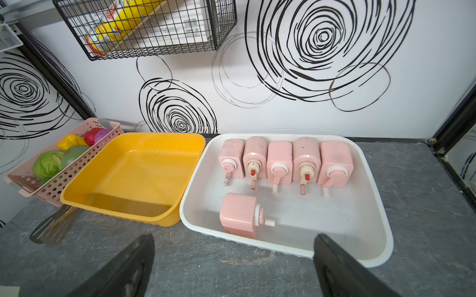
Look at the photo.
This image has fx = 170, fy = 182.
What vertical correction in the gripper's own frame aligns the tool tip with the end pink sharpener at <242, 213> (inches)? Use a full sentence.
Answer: For the arm to point straight at the end pink sharpener at <242, 213>, its up/down shift in the gripper's own frame is 5.5 inches down.
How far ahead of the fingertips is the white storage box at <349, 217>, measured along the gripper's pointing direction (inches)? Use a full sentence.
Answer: In the pointing direction, the distance still to close between the jaws and the white storage box at <349, 217> is 6.9 inches.
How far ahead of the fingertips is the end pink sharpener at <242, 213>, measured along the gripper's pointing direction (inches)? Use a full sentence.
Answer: In the pointing direction, the distance still to close between the jaws and the end pink sharpener at <242, 213> is 6.0 inches.
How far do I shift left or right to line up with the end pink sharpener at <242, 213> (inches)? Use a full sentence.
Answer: The sideways correction needed to align the end effector with the end pink sharpener at <242, 213> is 0.6 inches right.
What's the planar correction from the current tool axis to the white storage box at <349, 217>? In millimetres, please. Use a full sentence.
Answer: In gripper coordinates, pointing the fingers straight at the white storage box at <349, 217> calls for a shift of 227 millimetres right and 171 millimetres down.
